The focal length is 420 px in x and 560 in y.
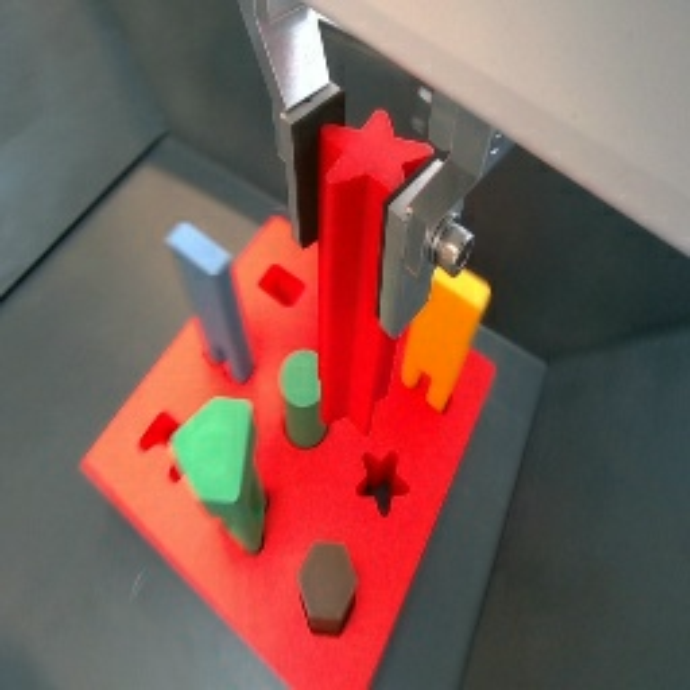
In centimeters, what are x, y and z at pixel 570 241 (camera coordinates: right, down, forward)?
(18.8, -6.3, 33.8)

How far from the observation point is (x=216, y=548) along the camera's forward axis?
283mm

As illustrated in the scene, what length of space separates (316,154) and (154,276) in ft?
1.15

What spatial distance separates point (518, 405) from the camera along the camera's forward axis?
38.6 cm

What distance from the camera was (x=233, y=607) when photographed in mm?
268

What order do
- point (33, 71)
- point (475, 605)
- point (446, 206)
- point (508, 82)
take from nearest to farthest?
point (508, 82) → point (446, 206) → point (475, 605) → point (33, 71)

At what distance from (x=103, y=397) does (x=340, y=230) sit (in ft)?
1.10

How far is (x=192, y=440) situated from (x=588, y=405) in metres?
0.31

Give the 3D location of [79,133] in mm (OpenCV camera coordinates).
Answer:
(-290, -179, 469)

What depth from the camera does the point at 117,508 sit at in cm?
34.1

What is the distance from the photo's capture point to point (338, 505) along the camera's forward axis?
297mm

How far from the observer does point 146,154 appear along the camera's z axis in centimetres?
51.5

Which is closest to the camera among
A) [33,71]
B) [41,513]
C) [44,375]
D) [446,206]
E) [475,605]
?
[446,206]

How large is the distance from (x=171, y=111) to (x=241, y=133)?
0.11 meters

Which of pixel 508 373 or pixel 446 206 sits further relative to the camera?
pixel 508 373

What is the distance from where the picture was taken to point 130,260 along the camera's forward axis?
17.57 inches

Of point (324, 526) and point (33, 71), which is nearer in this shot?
point (324, 526)

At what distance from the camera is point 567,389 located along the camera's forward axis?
36.9 cm

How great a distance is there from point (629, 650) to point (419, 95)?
0.33 m

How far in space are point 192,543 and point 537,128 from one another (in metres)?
0.28

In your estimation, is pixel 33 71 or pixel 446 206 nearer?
pixel 446 206

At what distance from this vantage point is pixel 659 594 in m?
0.24

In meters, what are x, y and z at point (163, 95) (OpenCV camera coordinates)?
(-0.211, -0.227, 0.506)
